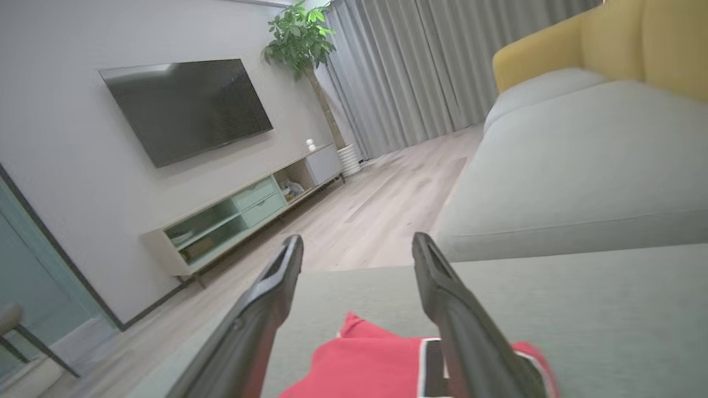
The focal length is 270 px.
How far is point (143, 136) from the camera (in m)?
1.88
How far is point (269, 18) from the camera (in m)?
3.07
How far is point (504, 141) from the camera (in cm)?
82.3
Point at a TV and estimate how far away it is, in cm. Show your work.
Location: (190, 105)
Edges: (173, 63), (203, 151)
Size in pixels = sqrt((203 - 173)^2 + (151 - 63)^2) = 93 px
Actual size ≈ 72.6 cm
Distance from the camera = focal length * actual size / size in pixels = 270 * 72.6 / 93 = 210.8 cm
